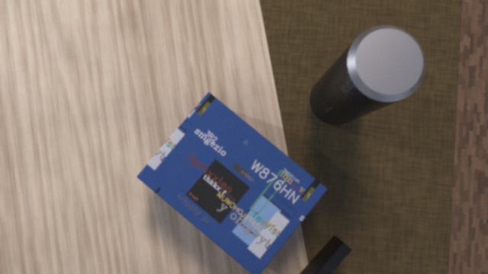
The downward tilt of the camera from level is 85°.
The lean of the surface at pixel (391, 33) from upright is 88°.
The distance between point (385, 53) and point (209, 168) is 16.2 centimetres.
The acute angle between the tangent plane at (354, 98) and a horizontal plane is 90°.
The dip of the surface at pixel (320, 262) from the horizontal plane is 89°.
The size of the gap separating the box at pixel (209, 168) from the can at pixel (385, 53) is 5.6 centimetres.
